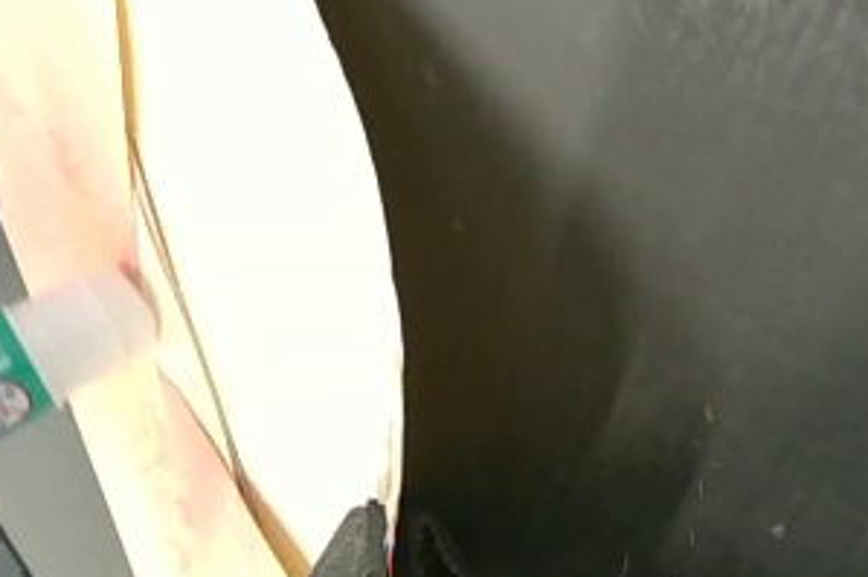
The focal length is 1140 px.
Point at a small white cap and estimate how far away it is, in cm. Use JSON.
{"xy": [79, 329], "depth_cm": 18.8}
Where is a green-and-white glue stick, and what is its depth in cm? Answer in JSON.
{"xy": [7, 366], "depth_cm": 18.2}
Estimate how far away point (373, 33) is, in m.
0.119
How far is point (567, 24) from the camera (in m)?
0.097
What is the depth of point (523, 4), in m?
0.100
